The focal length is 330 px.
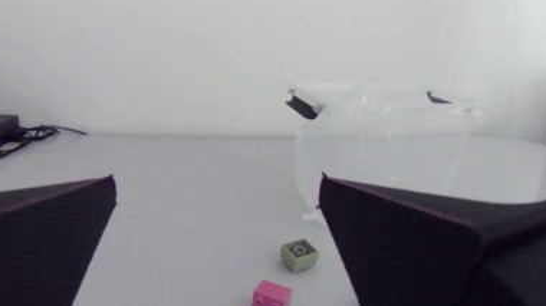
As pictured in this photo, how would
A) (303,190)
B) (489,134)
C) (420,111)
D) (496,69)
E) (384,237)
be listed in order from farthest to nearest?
(489,134) > (496,69) > (303,190) > (420,111) > (384,237)

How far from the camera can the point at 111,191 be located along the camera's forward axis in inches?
3.77

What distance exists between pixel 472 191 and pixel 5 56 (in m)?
1.139

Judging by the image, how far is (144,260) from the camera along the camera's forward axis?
0.344 meters

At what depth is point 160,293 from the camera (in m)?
0.299

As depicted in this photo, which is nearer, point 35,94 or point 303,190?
point 303,190

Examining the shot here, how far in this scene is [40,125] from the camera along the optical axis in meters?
0.679

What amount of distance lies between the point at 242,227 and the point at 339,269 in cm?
14.6

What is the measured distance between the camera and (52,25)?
62.3 cm

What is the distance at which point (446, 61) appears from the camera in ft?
2.802

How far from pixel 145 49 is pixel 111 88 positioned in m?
0.131

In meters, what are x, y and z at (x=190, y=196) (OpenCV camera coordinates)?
(-0.129, 0.071, 0.504)

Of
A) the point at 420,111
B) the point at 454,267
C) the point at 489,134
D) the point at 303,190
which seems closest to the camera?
the point at 454,267

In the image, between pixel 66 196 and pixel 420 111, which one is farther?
pixel 420 111

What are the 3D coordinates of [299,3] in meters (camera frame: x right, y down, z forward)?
(0.073, -0.354, 0.724)

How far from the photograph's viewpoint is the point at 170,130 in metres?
0.776

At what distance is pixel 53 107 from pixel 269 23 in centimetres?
59.4

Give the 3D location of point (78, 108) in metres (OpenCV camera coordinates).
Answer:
(-0.489, -0.101, 0.712)

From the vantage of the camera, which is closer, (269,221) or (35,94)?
(269,221)

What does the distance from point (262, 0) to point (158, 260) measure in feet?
2.004

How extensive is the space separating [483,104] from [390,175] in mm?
778

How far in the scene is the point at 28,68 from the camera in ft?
2.118

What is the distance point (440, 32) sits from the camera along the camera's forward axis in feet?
2.689
